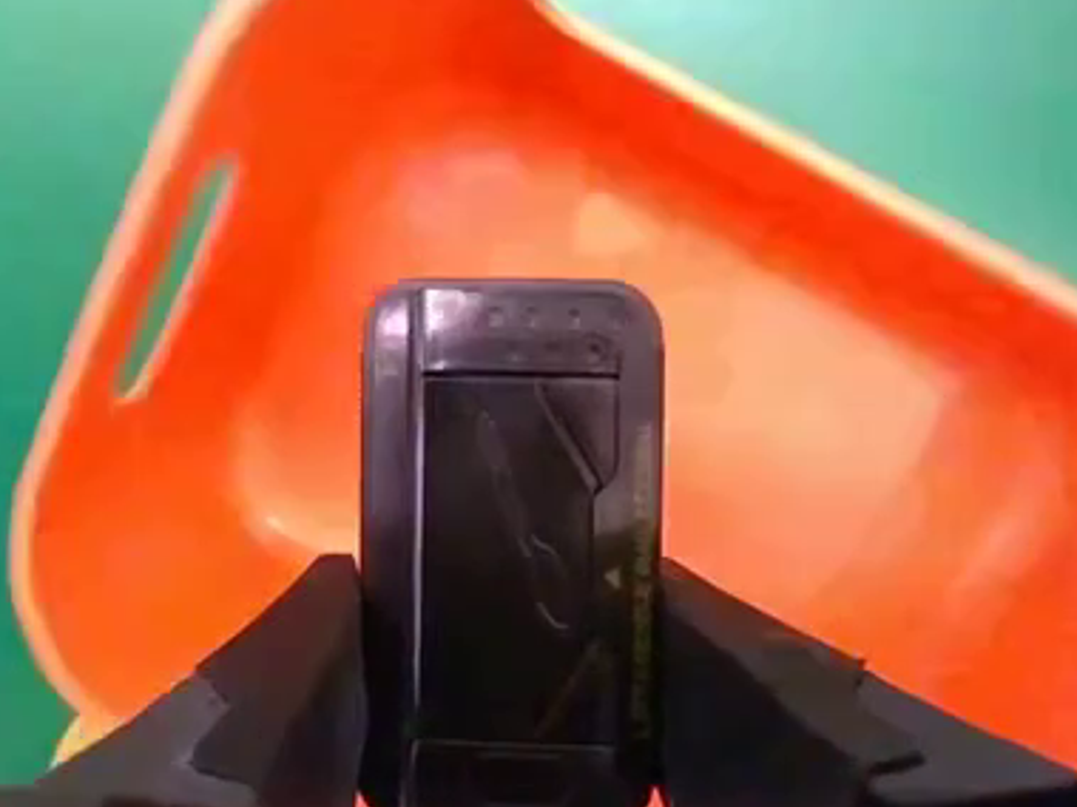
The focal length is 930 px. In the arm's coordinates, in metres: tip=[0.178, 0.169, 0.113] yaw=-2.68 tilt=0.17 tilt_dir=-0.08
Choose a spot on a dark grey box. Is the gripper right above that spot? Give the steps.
Dark grey box: at (512, 546)
Where the gripper would land: (497, 592)
Error right in the image ≈ 0.003 m
Error up in the image ≈ 0.012 m
Image right, in the arm's axes = (cos(yaw), sin(yaw)) = (cos(-2.68), sin(-2.68)) = (-0.895, -0.445)
Image up, in the arm's axes = (-sin(yaw), cos(yaw)) = (0.445, -0.895)
Move = error right × image right + error up × image up = 0.003 × (-0.895, -0.445) + 0.012 × (0.445, -0.895) = (0.003, -0.012) m
Goal = tip + move = (0.178, 0.169) + (0.003, -0.012) = (0.181, 0.157) m
Distance to move = √(0.003² + (-0.012)²) = 0.012 m
Lined up (within 0.02 m)? 0.012 < 0.02, so yes
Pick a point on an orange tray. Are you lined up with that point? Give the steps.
Orange tray: at (825, 373)
Where the gripper would land: (497, 592)
Error right in the image ≈ 0.068 m
Error up in the image ≈ 0.006 m
Image right, in the arm's axes = (cos(yaw), sin(yaw)) = (cos(-2.68), sin(-2.68)) = (-0.895, -0.445)
Image up, in the arm's axes = (-sin(yaw), cos(yaw)) = (0.445, -0.895)
Move = error right × image right + error up × image up = 0.068 × (-0.895, -0.445) + 0.006 × (0.445, -0.895) = (-0.058, -0.036) m
Goal = tip + move = (0.178, 0.169) + (-0.058, -0.036) = (0.120, 0.133) m
Distance to move = √((-0.058)² + (-0.036)²) = 0.068 m
Lined up (within 0.02 m)? 0.068 ≥ 0.02, so no
